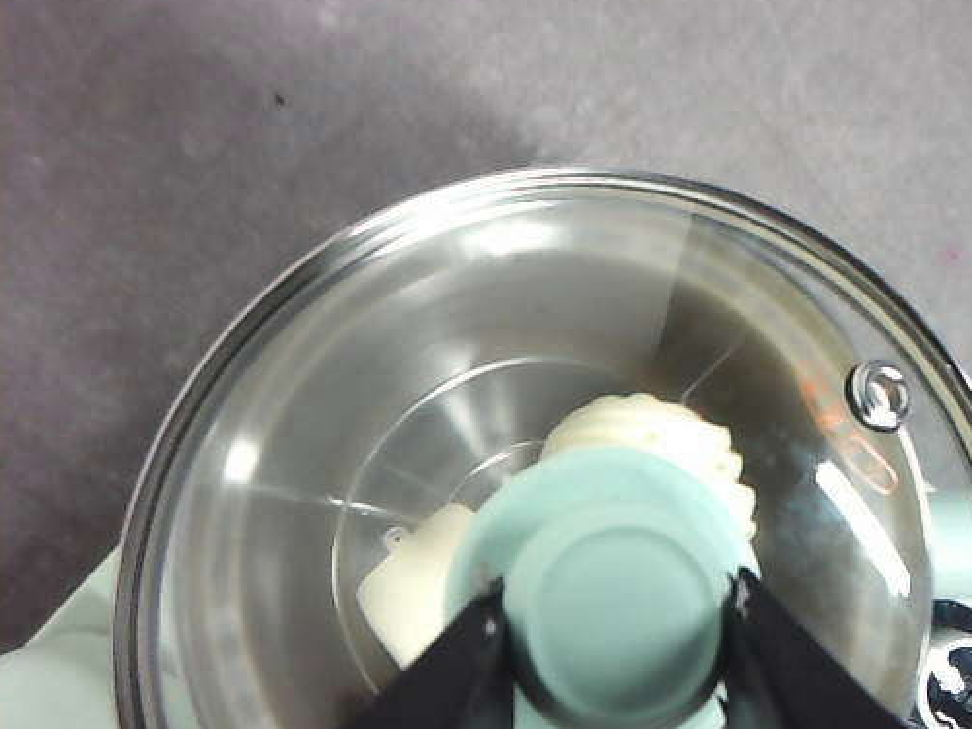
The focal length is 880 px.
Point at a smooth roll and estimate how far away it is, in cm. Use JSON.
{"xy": [415, 584], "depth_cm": 19.1}
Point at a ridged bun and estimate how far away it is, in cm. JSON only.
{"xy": [654, 434], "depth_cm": 18.2}
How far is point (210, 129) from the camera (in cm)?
32.4
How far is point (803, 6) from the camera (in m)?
0.371
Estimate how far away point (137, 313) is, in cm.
31.0
